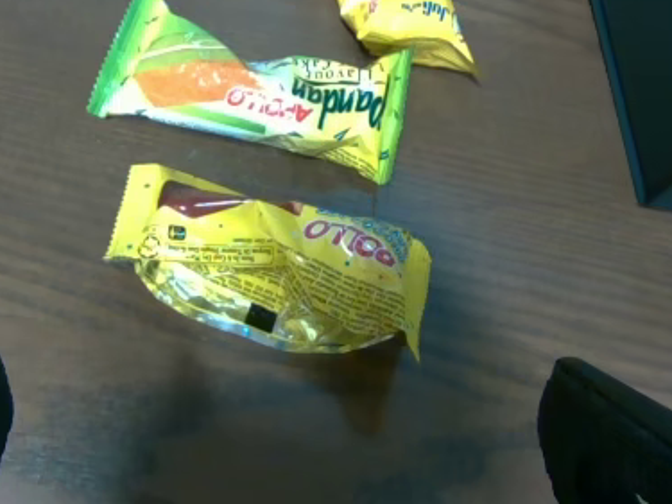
would 10 centimeters of forward travel leave the gripper short of the green-and-orange packet at (312, 106)
Return a boolean.
true

Which side would I find the green-and-orange packet at (312, 106) on relative to my fingers, left or right? Reply in plain English.
For the green-and-orange packet at (312, 106), it's right.

Give the lateral move that would center the gripper on the crinkled yellow snack packet at (300, 277). Reply in plain English.
That's 1.0 centimeters right.

